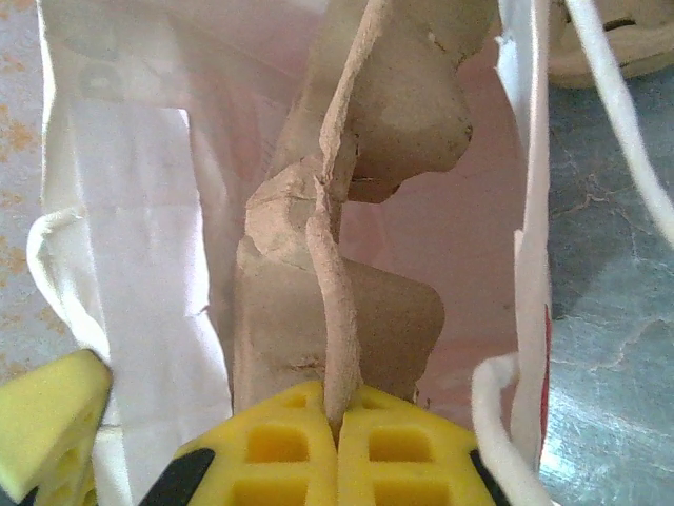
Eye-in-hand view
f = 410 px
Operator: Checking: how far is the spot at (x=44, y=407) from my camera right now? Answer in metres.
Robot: 0.12 m or so.
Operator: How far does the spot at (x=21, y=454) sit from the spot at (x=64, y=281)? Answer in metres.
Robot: approx 0.05 m
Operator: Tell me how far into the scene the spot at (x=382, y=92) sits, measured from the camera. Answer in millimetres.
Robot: It's roughly 99 mm from the lens.
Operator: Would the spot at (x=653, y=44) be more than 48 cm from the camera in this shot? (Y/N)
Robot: N
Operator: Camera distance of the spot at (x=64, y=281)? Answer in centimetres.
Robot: Depth: 13 cm.
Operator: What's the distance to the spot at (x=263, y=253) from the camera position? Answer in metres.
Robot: Maybe 0.11 m.
